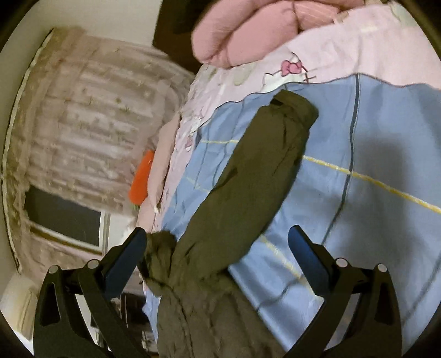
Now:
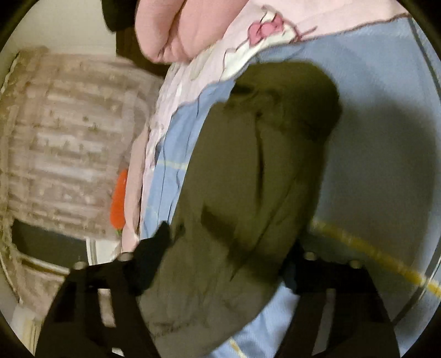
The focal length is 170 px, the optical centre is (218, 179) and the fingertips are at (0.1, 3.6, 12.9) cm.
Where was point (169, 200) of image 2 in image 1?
[212, 165]
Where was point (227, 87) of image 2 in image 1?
[267, 97]
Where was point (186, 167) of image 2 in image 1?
[237, 140]
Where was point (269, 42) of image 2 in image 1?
[292, 78]
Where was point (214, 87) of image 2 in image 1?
[257, 95]
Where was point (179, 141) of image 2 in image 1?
[224, 127]
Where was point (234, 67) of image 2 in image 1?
[271, 86]
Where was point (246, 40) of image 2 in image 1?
[279, 70]
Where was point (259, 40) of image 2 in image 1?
[287, 73]
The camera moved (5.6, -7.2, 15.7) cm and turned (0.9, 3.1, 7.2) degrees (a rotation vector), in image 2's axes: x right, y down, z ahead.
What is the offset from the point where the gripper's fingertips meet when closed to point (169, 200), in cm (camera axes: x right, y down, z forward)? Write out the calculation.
In image 1: (212, 165)
Lens distortion: too large to triangulate
Depth ≈ 34.7 cm
Right of the camera ≈ -10.4 cm
Down from the camera ≈ 4.6 cm
From the fingertips = (right, down, depth) − fingertips = (-10.4, 4.6, 34.7) − (0.1, 3.6, 12.9) = (-10.5, 1.0, 21.8) cm
Between the fingers? no
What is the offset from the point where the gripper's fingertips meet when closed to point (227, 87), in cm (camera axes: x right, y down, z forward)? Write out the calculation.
In image 1: (267, 97)
Lens distortion: too large to triangulate
Depth ≈ 20.3 cm
Right of the camera ≈ 1.3 cm
Down from the camera ≈ -12.3 cm
From the fingertips = (right, down, depth) − fingertips = (1.3, -12.3, 20.3) − (0.1, 3.6, 12.9) = (1.2, -15.9, 7.4) cm
Between the fingers? no
